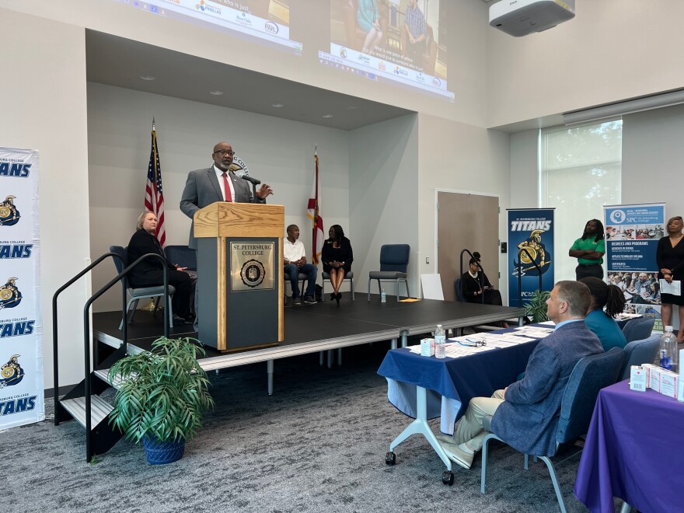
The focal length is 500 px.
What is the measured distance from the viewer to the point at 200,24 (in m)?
5.29

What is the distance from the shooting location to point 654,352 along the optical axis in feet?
9.22

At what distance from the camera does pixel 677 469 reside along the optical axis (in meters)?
1.81

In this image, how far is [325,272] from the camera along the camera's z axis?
24.7 feet

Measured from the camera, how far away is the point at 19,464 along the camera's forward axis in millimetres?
2926

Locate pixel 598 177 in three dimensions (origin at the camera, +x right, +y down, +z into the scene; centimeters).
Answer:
(424, -130, 822)

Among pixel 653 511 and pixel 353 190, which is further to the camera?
pixel 353 190

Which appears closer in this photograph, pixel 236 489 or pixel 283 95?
pixel 236 489

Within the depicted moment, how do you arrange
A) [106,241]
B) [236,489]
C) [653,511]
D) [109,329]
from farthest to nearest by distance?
[106,241], [109,329], [236,489], [653,511]

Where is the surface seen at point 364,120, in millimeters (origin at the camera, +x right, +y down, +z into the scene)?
(365, -2232, 8203)

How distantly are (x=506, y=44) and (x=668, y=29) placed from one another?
2554 mm

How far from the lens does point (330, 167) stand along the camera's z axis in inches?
344

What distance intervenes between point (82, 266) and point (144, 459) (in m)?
2.06

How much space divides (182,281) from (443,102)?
531 cm

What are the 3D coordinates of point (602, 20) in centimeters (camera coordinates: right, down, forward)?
(388, -351, 742)

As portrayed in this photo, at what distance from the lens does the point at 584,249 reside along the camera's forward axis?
23.4 feet

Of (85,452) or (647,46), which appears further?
(647,46)

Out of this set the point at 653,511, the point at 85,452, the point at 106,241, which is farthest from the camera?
the point at 106,241

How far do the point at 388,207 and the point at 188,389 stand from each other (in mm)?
5882

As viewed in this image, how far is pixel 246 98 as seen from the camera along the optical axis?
6.88 m

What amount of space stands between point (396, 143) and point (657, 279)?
427 cm

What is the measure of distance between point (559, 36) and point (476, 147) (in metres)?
2.10

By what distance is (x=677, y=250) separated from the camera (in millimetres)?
6430
